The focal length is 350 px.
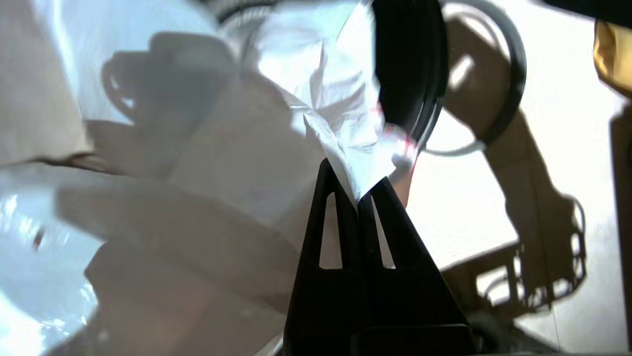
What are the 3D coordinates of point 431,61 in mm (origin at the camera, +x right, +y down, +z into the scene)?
(97, -98, 298)

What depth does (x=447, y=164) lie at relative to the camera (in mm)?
610

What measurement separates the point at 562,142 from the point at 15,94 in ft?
2.839

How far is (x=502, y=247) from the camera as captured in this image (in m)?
0.672

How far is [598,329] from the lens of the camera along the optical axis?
74.8cm

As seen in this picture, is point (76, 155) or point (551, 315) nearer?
point (76, 155)

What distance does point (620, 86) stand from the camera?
24.15 inches

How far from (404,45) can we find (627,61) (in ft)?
1.634

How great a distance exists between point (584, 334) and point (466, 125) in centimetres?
54.8

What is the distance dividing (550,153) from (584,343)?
439 millimetres

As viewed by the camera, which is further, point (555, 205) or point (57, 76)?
point (555, 205)

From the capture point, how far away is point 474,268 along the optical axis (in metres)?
0.672

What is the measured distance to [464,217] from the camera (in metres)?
0.642

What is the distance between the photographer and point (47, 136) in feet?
1.598

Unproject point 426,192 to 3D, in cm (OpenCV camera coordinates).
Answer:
(19.3, 2.6, 61.5)

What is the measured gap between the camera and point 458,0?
55.0cm

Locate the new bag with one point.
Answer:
[323,88]

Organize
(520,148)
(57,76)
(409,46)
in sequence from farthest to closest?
(520,148) → (57,76) → (409,46)
